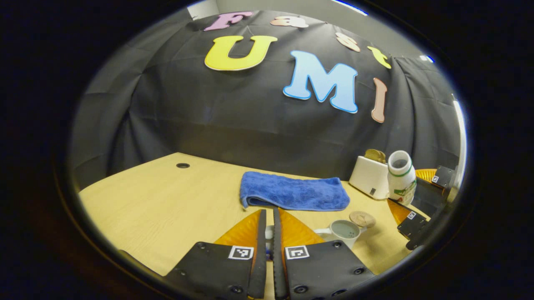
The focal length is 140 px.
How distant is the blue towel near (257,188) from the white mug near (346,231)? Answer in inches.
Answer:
10.7
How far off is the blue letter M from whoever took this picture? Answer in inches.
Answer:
22.3
